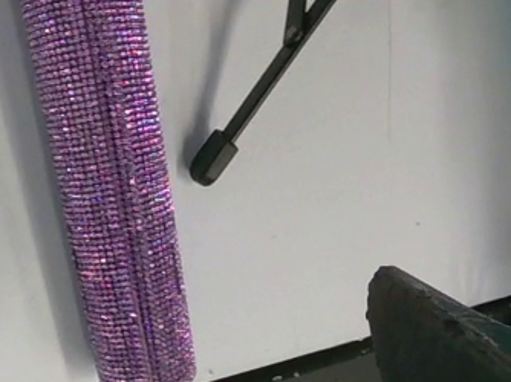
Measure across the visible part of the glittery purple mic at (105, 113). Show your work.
Actual size ≈ 3.7 cm
Endpoints: (47, 123), (157, 105)
Size in the image = √((157 − 47)² + (123 − 105)²) = 111 px
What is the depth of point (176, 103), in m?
0.265
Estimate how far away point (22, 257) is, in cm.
23.9
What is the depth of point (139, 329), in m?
0.226
